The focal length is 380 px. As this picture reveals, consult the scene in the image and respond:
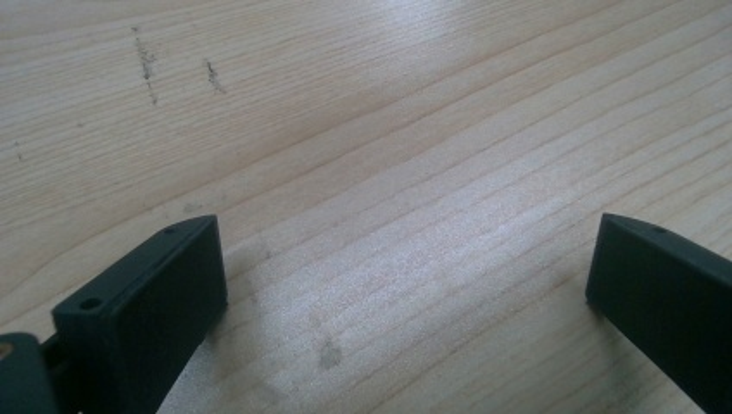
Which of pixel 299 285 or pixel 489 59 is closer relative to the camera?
pixel 299 285

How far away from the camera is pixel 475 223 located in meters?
0.114

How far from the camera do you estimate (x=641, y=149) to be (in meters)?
0.126

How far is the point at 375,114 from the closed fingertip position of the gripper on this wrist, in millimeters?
42

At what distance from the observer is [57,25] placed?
0.141m

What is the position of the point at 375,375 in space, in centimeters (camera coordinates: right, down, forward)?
(0.3, 4.3, 9.6)

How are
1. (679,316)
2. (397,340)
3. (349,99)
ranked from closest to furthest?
(679,316)
(397,340)
(349,99)

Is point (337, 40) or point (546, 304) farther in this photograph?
point (337, 40)

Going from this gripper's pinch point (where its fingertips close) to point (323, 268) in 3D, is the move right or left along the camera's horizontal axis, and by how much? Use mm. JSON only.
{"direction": "left", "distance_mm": 22}

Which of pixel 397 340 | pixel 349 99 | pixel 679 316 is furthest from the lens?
pixel 349 99

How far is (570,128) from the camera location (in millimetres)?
129

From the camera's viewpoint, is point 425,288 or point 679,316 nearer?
point 679,316

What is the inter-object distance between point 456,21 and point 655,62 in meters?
0.078

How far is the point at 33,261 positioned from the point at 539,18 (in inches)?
7.60

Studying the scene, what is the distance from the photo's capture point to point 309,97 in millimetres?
131

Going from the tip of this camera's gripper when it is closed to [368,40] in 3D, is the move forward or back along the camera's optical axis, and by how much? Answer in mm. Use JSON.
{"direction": "forward", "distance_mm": 30}

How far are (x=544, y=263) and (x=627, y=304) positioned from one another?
3.0 centimetres

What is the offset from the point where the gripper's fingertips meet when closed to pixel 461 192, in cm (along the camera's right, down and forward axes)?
(2.0, -1.1, 0.6)

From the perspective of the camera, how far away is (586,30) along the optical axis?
0.484 ft

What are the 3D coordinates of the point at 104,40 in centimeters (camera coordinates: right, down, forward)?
(-9.7, -6.2, 13.9)

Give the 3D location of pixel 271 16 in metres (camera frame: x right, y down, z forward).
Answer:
(-0.036, -0.074, 0.144)

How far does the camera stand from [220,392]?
0.094m

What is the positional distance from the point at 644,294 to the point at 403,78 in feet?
0.322

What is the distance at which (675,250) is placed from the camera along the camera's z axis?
0.069m

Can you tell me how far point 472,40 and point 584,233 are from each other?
82 millimetres

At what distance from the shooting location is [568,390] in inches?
3.74

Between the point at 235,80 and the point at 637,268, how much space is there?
130 mm
